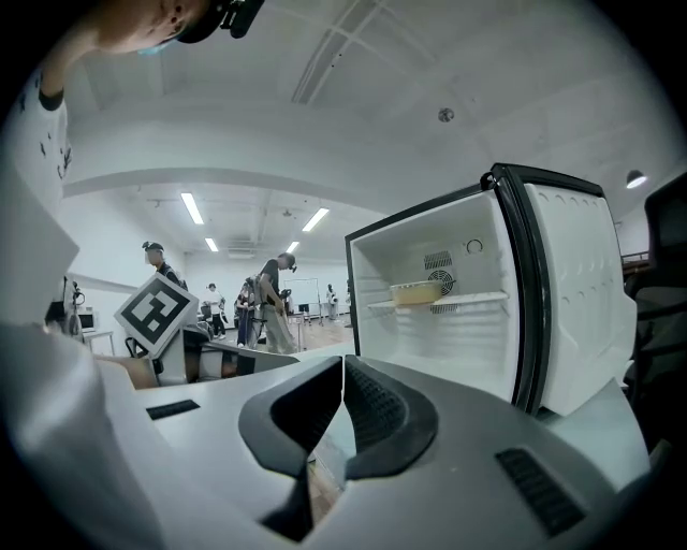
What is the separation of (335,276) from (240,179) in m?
4.235

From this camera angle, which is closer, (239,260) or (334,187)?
(334,187)

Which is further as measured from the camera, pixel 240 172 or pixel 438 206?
pixel 240 172

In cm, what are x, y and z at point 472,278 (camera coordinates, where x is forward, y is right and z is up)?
(39.5, 36.5, -1.1)

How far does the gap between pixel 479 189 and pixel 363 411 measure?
0.369 m

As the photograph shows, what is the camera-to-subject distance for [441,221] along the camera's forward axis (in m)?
0.330

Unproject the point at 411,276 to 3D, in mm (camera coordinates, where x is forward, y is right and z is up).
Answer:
(533, 228, -6)

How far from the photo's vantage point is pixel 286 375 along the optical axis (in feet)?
0.245

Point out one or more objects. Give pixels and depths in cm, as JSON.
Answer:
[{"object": "container", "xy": [418, 292], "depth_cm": 33.4}]

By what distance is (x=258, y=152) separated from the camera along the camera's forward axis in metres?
1.153

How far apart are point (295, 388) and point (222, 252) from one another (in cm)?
567.2

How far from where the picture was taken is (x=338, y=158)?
1580mm

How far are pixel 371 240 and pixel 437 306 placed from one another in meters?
0.294

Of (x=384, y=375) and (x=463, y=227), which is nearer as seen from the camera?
(x=384, y=375)

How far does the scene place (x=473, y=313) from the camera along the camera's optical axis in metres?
0.386

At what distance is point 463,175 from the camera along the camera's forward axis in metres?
2.324

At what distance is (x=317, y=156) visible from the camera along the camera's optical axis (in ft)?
4.762

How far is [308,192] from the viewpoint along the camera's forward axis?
1530 millimetres
